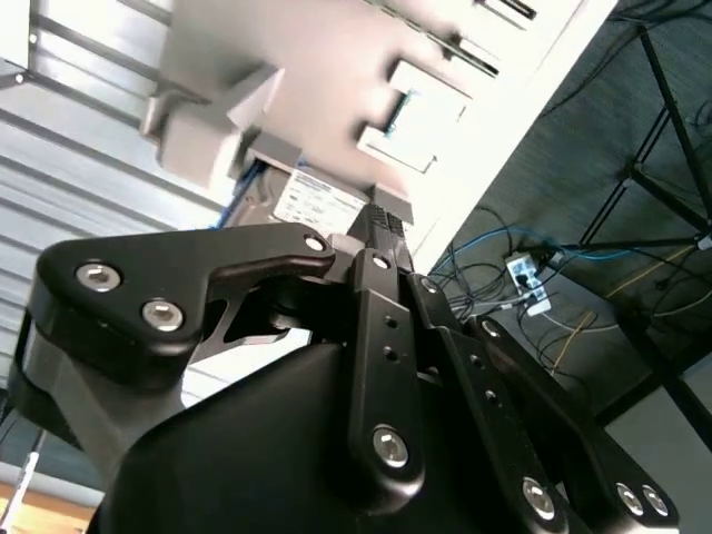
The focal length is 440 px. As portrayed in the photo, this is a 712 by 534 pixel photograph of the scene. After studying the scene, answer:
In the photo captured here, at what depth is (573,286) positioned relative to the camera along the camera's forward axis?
4.278ft

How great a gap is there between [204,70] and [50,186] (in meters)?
0.173

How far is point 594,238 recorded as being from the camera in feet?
4.185

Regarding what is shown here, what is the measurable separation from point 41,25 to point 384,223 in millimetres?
302

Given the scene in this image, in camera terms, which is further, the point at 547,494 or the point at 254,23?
the point at 254,23

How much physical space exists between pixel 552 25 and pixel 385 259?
25.3cm

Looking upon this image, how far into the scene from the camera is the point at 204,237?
94 mm

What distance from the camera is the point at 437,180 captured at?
0.340 meters

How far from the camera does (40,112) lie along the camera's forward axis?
0.328 m

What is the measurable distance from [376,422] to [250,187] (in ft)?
0.746

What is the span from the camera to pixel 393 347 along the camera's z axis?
86 millimetres

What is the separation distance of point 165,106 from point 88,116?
0.260 ft

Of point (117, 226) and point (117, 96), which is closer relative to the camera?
point (117, 96)

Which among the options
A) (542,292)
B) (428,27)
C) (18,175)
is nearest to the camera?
(428,27)

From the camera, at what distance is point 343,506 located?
0.198ft

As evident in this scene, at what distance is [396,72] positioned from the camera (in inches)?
11.31

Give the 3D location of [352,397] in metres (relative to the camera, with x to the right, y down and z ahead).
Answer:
(0.000, 0.021, 0.070)

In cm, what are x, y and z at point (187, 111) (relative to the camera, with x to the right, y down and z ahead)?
(-7.0, -6.4, 18.2)

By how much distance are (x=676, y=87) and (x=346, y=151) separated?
114.1 centimetres

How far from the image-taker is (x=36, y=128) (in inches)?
13.16

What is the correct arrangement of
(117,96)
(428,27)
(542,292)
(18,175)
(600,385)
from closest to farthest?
(428,27) → (117,96) → (18,175) → (542,292) → (600,385)

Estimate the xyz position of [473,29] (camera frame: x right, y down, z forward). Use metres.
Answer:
(0.077, -0.152, 0.281)

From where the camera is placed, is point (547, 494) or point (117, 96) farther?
point (117, 96)
